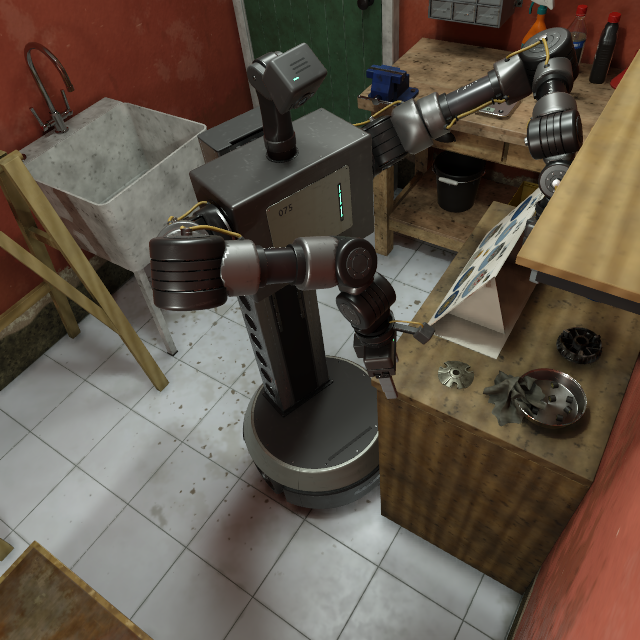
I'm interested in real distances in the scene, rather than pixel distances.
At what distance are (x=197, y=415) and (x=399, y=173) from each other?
1.739 meters

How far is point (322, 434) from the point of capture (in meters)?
1.903

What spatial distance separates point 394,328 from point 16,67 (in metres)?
1.926

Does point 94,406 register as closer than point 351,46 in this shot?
Yes

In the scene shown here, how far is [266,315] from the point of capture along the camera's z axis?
62.98 inches

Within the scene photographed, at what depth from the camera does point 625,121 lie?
911 millimetres

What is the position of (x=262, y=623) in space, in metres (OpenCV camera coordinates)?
(-0.182, 0.963, 1.767)

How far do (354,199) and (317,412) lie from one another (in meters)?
0.931

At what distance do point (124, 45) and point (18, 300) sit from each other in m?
1.187

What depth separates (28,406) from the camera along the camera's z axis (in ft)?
7.933

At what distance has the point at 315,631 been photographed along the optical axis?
1.738m

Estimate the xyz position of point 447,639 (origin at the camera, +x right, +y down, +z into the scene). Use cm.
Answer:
(38.7, 96.9, 169.0)

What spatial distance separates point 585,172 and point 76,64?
2.125 metres

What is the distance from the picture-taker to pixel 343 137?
1.173m

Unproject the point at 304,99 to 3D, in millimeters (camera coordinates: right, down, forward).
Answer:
(-28, -399, 1007)

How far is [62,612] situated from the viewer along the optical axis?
1171 millimetres

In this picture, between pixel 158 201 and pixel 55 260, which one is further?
pixel 55 260

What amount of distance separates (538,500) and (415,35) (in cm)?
209.6

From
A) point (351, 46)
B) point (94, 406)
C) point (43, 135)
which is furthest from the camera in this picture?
point (351, 46)

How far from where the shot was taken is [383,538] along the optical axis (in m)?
1.905

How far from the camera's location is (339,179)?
118.3 cm

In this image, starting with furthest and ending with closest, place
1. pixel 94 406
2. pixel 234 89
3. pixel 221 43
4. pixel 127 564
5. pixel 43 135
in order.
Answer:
pixel 234 89, pixel 221 43, pixel 94 406, pixel 43 135, pixel 127 564

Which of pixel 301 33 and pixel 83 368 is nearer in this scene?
pixel 83 368
